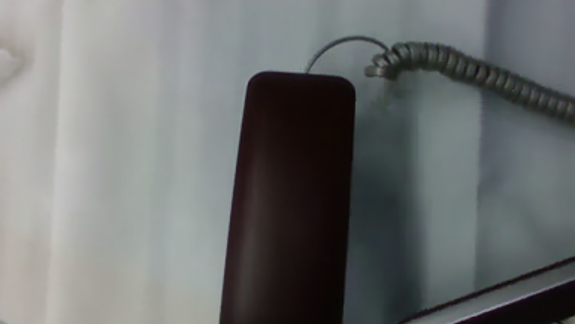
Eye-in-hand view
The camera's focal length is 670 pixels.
<question>What's the 3D distance point (365, 64) to point (115, 123)?</question>
<answer>Somewhere around 12.6 centimetres.</answer>
<question>Camera-to-point (365, 64) range?</question>
<answer>33.3 centimetres, roughly.</answer>
<question>Can you tell how far point (50, 32) is from the camera?</question>
<answer>About 33.5 centimetres.</answer>
